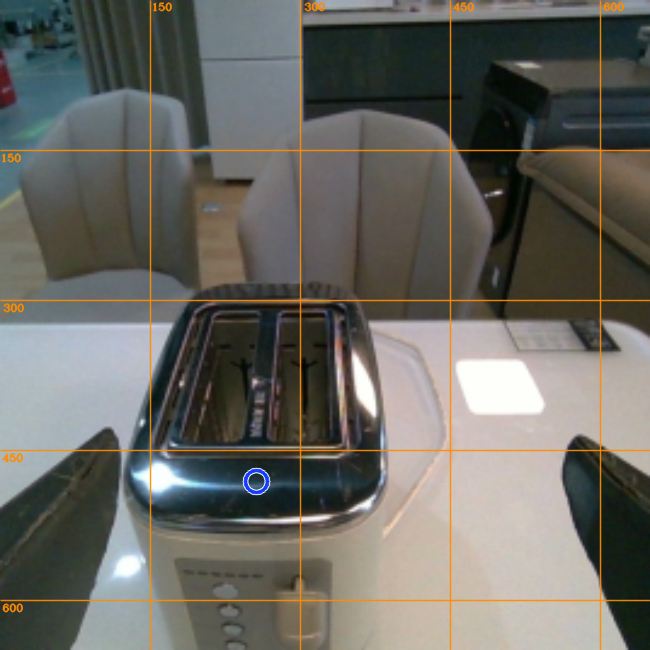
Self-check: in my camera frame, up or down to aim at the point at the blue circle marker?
Down, in the camera frame.
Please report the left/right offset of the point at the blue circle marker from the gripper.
Roughly 3.0cm to the left for the point at the blue circle marker.
